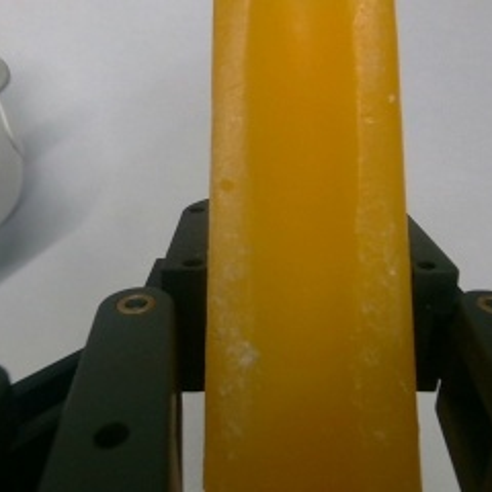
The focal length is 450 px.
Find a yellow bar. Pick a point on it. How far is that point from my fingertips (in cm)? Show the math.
Where the fingertips would meet: at (282, 226), depth: about 10.8 cm
Yellow bar: at (308, 378), depth: about 7.0 cm
Forward = object depth - fingertip depth = 7.0 - 10.8 = -3.8 cm
Right of the fingertips: about 0.3 cm
Down from the fingertips: about 2.5 cm
Straight-line distance = sqrt(forward^2 + right^2 + down^2) = sqrt((-3.8)^2 + 0.3^2 + 2.5^2) = 4.6 cm
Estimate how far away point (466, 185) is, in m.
0.239
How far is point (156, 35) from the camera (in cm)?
26.8
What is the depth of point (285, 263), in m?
0.074
